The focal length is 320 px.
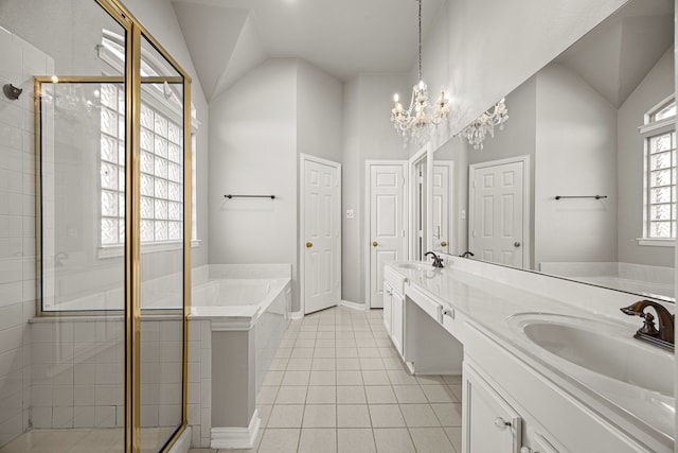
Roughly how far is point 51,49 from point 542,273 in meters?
2.00

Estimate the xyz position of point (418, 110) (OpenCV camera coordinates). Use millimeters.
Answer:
(771, -1113, 3129)

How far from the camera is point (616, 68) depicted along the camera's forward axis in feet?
3.67

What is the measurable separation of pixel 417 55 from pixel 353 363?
3645 mm

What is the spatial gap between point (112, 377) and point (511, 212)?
1943mm

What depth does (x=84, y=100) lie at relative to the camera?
1.04 meters

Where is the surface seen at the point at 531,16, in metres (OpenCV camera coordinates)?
(0.98, -1.07, 1.65)

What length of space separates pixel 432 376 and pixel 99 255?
229 centimetres

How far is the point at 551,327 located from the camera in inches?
43.9

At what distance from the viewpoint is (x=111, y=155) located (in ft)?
3.79

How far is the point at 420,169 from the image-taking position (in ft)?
13.0

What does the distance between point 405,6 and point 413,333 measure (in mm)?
3086

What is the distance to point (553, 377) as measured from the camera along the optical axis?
2.46ft

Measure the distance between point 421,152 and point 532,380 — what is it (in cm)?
318

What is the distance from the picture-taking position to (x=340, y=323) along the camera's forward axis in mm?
3881

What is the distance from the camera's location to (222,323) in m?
1.64

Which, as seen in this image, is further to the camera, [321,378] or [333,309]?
[333,309]

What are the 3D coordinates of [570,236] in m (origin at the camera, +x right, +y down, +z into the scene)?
(0.95, 0.04, 1.33)

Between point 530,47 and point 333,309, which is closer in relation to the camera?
point 530,47

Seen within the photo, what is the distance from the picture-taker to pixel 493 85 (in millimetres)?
2064

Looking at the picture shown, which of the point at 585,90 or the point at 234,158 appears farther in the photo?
the point at 234,158

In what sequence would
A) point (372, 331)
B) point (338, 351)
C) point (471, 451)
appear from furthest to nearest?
point (372, 331)
point (338, 351)
point (471, 451)

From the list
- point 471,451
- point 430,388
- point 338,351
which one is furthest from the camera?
point 338,351
